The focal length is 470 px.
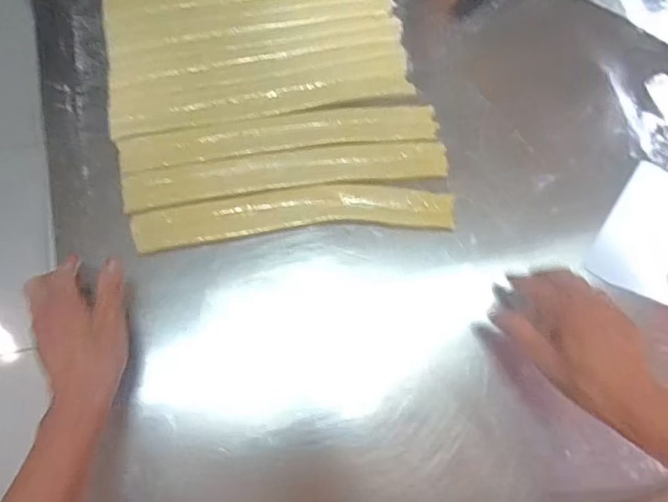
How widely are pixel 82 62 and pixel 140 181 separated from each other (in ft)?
0.61

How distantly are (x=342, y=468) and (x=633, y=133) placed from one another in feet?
1.61

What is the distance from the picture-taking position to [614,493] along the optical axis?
0.44m

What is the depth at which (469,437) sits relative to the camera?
1.471 feet

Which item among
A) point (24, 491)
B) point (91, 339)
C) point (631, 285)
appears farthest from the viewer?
point (631, 285)

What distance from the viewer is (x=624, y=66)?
1.948 ft

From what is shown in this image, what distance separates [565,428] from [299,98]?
43.8 cm

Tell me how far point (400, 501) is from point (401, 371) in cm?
11.5

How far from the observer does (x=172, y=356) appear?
1.471 feet

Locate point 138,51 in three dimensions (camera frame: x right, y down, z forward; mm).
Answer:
(-231, -234, 543)

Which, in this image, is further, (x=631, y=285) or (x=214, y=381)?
(x=631, y=285)

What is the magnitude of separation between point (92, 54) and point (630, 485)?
0.73 meters

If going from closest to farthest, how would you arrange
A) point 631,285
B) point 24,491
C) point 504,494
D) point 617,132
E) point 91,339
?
1. point 24,491
2. point 91,339
3. point 504,494
4. point 631,285
5. point 617,132

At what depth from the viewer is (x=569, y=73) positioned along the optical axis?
0.58m

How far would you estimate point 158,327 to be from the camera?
45.2 cm

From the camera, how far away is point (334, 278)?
1.614 ft

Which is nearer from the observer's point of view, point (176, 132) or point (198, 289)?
point (198, 289)

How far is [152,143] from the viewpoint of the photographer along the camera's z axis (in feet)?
1.68

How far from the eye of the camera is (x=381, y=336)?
1.575 feet

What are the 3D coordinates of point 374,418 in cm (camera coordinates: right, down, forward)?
(3.9, 16.1, 45.9)

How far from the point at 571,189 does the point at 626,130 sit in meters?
0.11

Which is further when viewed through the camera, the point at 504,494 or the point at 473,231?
the point at 473,231

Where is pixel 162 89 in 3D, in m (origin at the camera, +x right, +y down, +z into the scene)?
(-0.198, -0.185, 0.532)
